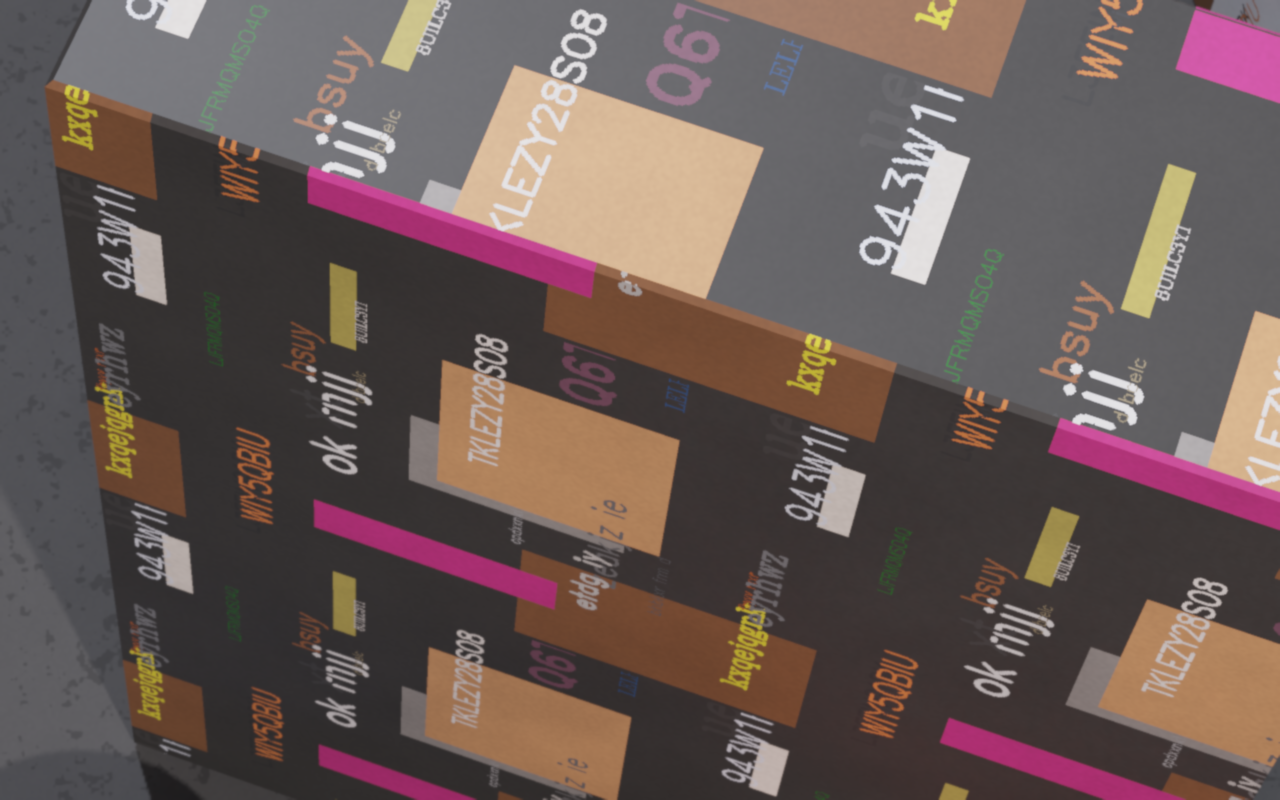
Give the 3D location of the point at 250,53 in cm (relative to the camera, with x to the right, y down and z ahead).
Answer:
(-4.4, -3.9, 43.8)

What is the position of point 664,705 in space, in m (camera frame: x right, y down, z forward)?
(0.003, 0.042, 0.529)

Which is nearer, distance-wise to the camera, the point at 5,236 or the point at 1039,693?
the point at 1039,693

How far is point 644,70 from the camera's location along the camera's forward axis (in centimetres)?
44.0

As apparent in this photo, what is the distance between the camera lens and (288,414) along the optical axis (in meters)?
0.488

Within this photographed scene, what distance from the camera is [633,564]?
0.492 meters

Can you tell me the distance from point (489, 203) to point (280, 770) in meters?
0.194

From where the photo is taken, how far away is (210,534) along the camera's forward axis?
0.530 meters

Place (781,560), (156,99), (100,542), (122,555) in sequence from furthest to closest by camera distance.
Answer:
(100,542)
(122,555)
(781,560)
(156,99)

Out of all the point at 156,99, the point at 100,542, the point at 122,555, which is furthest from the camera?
the point at 100,542

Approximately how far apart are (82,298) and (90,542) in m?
0.157

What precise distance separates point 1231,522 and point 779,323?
0.055 m

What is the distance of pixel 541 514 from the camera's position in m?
0.489

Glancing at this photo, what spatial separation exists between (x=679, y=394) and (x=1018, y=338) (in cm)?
4.3

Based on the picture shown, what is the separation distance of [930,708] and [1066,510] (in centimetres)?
6.7

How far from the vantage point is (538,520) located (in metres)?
0.491

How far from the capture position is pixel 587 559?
496mm

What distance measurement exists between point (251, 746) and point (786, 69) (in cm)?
19.7

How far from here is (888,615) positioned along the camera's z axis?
0.480 m

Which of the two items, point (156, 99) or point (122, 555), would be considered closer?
point (156, 99)

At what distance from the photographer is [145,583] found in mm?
554

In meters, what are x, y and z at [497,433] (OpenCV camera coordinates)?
(-0.018, 0.004, 0.473)

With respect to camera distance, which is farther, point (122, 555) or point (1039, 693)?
point (122, 555)
